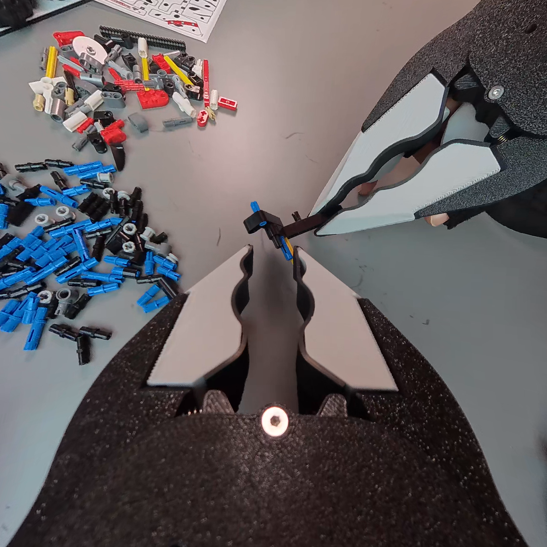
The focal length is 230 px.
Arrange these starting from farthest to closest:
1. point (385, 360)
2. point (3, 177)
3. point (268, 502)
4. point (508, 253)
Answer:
point (508, 253) → point (3, 177) → point (385, 360) → point (268, 502)

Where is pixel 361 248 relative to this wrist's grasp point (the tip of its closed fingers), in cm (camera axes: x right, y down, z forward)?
(7.3, -0.7, 3.7)

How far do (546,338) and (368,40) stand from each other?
0.37 metres

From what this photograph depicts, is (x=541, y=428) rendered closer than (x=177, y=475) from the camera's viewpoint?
No

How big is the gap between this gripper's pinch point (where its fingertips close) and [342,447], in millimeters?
117

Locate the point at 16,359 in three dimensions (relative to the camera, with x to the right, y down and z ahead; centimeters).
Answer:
(-14.4, 4.8, 12.8)

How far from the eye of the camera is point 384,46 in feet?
0.93

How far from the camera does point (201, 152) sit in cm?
19.2

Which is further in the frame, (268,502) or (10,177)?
(10,177)

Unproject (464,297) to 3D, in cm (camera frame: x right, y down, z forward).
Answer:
(15.9, 2.0, 19.1)

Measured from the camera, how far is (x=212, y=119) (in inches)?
7.97

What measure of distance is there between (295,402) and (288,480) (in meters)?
0.11

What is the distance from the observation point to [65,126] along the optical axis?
17.3 centimetres

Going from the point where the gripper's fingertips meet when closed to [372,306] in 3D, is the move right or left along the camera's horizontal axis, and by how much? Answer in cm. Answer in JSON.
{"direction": "right", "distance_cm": 3.9}

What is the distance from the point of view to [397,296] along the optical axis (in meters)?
0.18

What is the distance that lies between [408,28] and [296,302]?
0.43 m

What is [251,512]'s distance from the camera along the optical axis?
0.130 feet

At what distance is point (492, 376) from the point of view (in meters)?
0.17

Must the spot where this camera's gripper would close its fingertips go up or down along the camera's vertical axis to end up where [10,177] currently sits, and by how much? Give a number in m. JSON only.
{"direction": "up", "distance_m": 0.049}

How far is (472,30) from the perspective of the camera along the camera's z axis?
0.11 metres

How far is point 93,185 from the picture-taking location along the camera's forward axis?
0.16 m

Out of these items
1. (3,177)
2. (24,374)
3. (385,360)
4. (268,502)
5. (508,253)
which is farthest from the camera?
(508,253)

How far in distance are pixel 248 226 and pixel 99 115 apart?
0.505 feet

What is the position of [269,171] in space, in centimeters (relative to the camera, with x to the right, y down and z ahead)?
(-0.4, -8.7, 19.8)

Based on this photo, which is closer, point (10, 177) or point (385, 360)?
point (385, 360)

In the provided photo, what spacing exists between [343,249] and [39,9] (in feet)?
1.12

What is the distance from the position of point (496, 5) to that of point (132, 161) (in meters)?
0.23
